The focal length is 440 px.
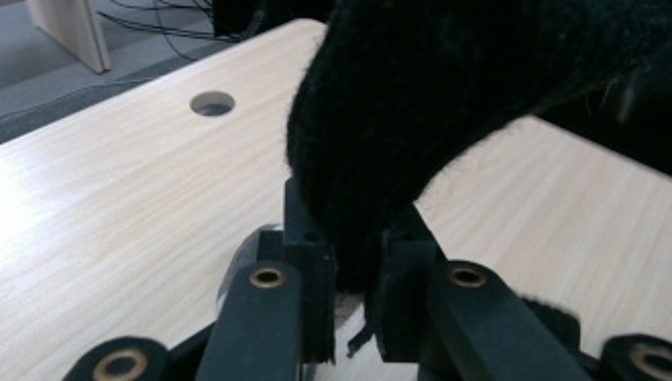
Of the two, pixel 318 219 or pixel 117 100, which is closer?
pixel 318 219

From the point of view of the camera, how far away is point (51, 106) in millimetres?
1483

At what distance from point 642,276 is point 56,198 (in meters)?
0.493

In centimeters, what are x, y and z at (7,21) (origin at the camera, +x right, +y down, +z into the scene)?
(-150.2, -77.1, 187.2)

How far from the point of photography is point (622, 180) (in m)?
0.464

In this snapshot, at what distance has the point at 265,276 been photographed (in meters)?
0.074

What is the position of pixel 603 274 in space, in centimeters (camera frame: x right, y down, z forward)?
(21.6, 6.7, 37.5)

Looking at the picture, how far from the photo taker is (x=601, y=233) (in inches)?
16.08

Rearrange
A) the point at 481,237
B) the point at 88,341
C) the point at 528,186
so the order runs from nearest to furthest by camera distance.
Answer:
the point at 88,341 → the point at 481,237 → the point at 528,186

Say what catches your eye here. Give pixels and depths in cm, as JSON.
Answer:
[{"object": "black cuff", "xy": [483, 43], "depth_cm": 5.8}]

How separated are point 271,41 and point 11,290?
1.412ft

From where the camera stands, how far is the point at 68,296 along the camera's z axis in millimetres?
300

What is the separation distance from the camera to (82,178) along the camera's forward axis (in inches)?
15.02

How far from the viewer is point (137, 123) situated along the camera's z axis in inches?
17.48

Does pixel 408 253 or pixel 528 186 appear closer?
pixel 408 253

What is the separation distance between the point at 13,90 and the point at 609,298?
1.884 metres

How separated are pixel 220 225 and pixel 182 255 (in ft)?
0.136

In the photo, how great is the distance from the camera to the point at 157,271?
32.3 cm
